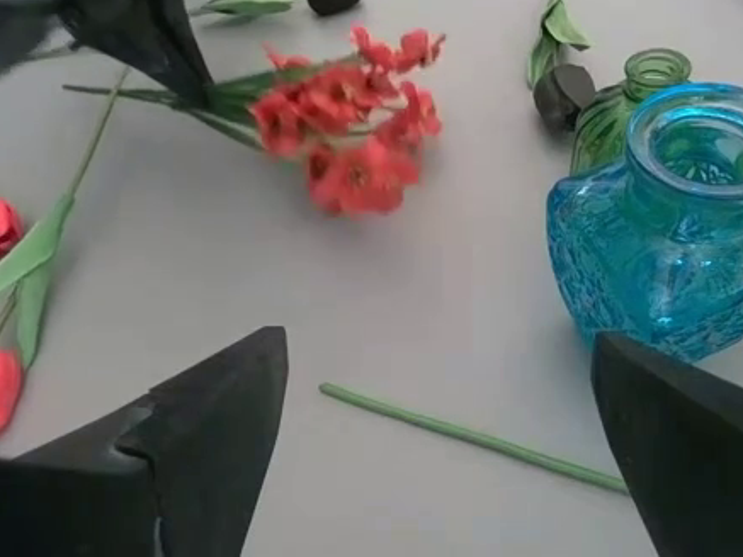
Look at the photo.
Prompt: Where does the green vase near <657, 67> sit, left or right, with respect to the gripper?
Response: Right

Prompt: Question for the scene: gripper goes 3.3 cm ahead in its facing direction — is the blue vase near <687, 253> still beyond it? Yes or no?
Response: Yes

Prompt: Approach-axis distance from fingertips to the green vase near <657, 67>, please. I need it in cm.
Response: 15.8 cm

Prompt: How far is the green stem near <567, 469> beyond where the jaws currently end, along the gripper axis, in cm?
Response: 8.9 cm

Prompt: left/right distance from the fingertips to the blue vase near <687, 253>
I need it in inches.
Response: Right 3.0 in

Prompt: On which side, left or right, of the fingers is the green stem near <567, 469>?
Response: Right

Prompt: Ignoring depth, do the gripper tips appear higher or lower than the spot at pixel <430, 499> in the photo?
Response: Higher

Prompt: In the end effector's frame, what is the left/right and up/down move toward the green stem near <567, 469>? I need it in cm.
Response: Right 6.2 cm, then down 11.1 cm

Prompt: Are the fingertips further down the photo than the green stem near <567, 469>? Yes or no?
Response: No

